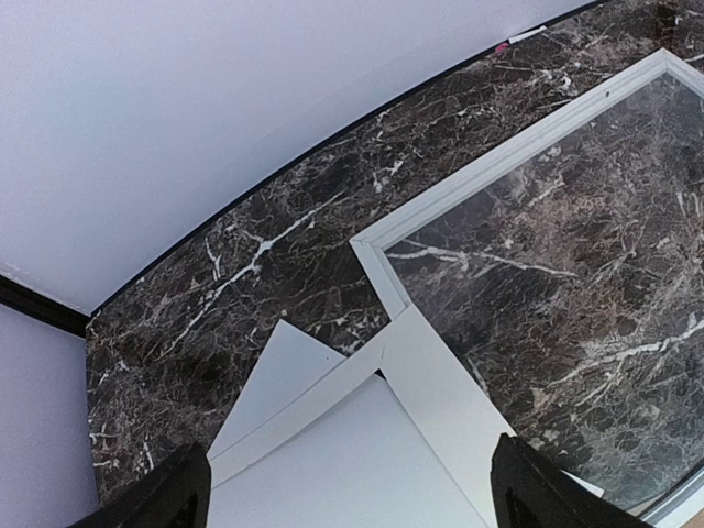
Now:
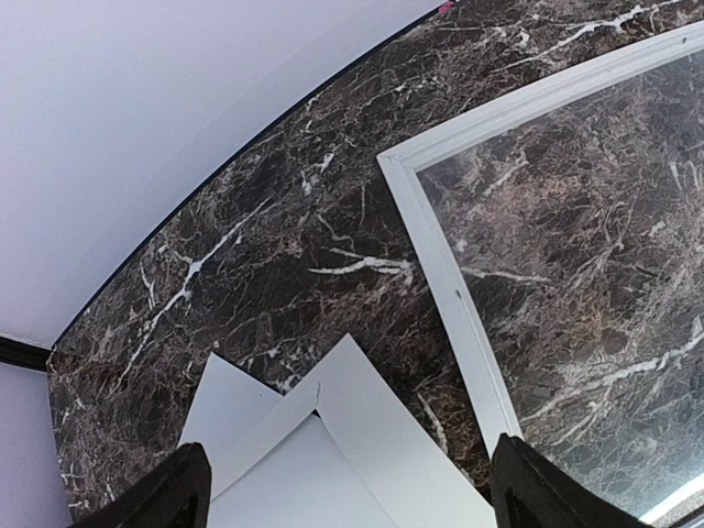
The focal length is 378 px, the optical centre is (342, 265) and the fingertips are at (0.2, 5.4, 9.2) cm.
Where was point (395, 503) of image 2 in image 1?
[446, 447]
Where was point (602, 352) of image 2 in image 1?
[616, 333]
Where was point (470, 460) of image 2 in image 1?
[508, 415]
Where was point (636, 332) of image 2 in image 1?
[643, 320]
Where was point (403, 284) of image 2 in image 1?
[459, 270]
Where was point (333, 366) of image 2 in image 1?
[397, 333]
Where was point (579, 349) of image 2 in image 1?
[598, 330]
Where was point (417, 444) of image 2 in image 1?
[469, 395]
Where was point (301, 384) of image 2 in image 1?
[366, 347]
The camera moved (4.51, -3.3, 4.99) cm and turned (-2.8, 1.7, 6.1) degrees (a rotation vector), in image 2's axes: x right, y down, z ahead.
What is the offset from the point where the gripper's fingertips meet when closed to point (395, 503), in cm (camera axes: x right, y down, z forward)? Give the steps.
Same point in image 1: (446, 447)
Lens distortion: too large to triangulate
Estimated depth ≈ 18.4 cm
Right of the camera ≈ 3.0 cm
Down from the camera ≈ 13.5 cm
Offset = (right, down, depth) − fingertips = (3.0, 13.5, 18.4) − (0.2, 5.4, 9.2) = (2.8, 8.1, 9.2) cm
Between the fingers? no
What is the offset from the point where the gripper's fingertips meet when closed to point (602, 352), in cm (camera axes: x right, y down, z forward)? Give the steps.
Same point in image 1: (616, 333)
Lens distortion: too large to triangulate
Estimated depth ≈ 18.0 cm
Right of the camera ≈ 15.1 cm
Down from the camera ≈ 5.1 cm
Offset = (right, down, depth) − fingertips = (15.1, 5.1, 18.0) − (0.2, 5.4, 9.2) = (14.9, -0.3, 8.8) cm
Between the fingers? no
